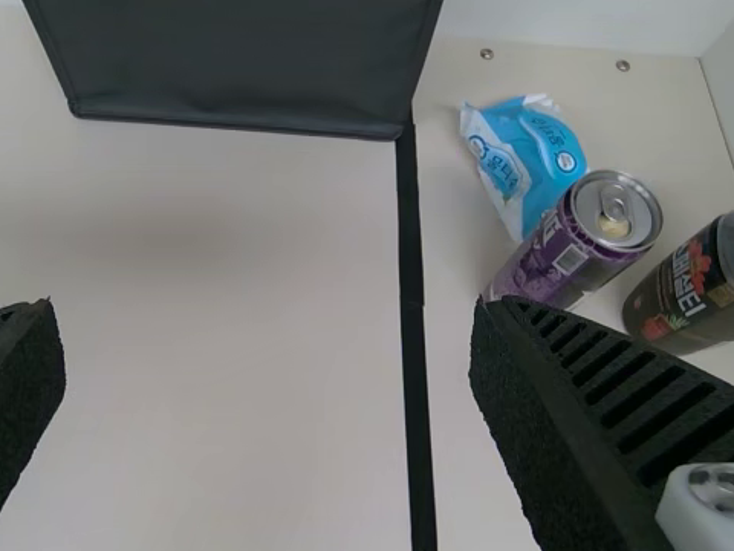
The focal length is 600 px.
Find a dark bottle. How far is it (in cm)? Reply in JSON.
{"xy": [701, 285], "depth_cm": 38.6}
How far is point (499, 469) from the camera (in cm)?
42.4
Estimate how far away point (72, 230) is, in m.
0.48
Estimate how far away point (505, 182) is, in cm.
49.8
